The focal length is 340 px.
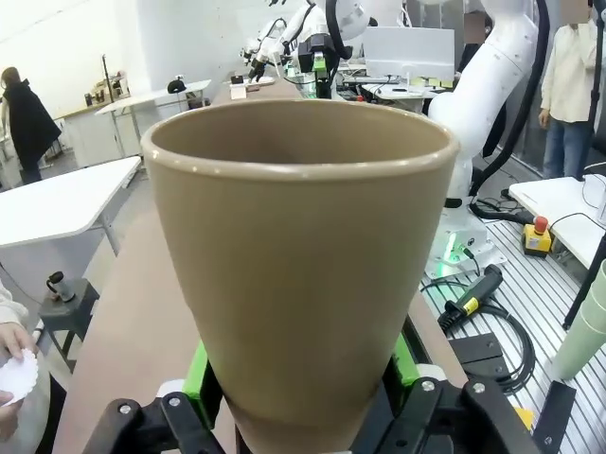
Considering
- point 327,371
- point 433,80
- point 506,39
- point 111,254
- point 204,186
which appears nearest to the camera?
point 204,186

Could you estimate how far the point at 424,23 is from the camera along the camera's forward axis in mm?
4064

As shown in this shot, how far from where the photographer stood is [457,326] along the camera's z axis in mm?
639

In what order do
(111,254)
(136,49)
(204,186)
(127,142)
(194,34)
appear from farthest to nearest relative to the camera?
(194,34)
(127,142)
(136,49)
(111,254)
(204,186)

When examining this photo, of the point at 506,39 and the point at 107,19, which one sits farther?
the point at 107,19

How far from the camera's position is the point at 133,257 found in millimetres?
699

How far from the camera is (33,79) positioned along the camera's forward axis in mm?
3138

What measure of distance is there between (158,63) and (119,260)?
3.56m

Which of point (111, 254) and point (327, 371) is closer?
point (327, 371)

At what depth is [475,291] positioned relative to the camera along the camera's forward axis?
2.162ft

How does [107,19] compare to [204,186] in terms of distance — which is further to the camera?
[107,19]

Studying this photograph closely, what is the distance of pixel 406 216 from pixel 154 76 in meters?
4.03

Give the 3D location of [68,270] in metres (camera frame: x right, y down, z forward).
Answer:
(-1.726, 0.300, 2.140)

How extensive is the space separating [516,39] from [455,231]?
0.46 meters

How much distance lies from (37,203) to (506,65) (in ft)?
5.14

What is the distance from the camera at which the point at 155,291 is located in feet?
1.97

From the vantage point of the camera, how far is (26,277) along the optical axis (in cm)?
207.1

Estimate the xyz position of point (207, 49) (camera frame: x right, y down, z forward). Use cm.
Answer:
(-134.7, -261.0, 439.0)

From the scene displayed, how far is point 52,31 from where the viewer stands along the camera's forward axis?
292.3cm

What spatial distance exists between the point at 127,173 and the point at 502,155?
4.006 feet

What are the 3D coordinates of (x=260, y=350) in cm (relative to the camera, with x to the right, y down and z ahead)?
(-0.9, 2.8, 7.7)

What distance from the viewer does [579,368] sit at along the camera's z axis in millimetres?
447

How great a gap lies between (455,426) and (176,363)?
46.4 cm
